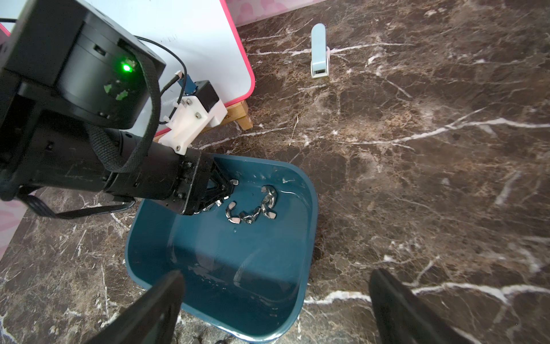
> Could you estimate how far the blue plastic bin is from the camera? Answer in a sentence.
The camera depth at the blue plastic bin is 24.9 centimetres.
